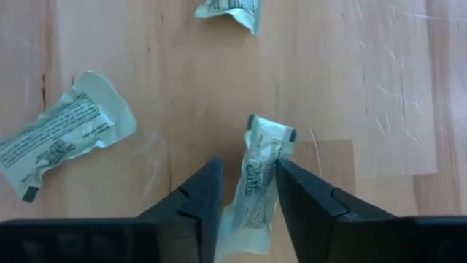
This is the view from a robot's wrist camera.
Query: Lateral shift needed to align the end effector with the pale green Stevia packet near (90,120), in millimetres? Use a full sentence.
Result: The left/right gap between the gripper fingers and the pale green Stevia packet near (90,120) measures 69 mm to the left.
